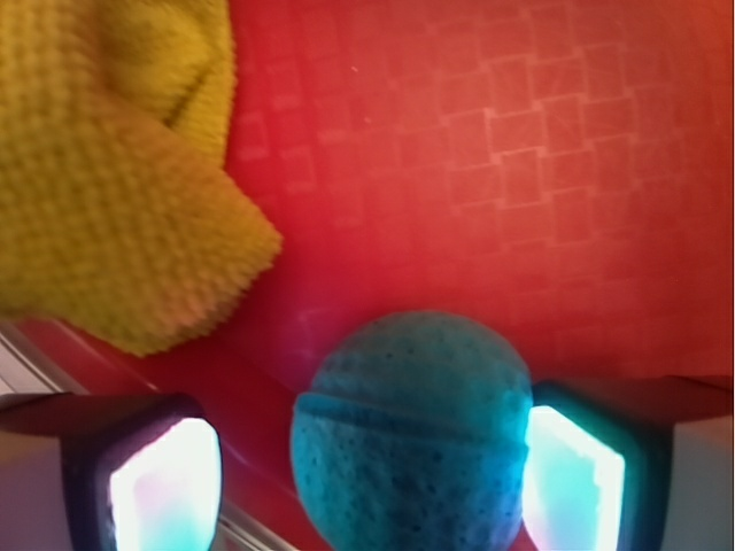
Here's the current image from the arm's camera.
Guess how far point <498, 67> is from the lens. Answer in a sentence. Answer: It's about 6.6 centimetres away.
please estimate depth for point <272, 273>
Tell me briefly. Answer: Estimated at 7.8 centimetres.
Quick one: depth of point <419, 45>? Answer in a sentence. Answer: Point <419, 45> sits about 6.8 centimetres away.
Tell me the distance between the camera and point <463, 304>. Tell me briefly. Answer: Roughly 7.4 centimetres from the viewpoint.
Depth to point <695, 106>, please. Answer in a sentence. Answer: Its depth is about 6.2 centimetres.
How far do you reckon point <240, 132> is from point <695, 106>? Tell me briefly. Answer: Approximately 8.7 centimetres.
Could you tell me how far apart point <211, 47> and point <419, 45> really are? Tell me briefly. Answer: Roughly 3.9 centimetres in a straight line.
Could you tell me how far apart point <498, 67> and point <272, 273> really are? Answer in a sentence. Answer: It's about 5.8 centimetres.
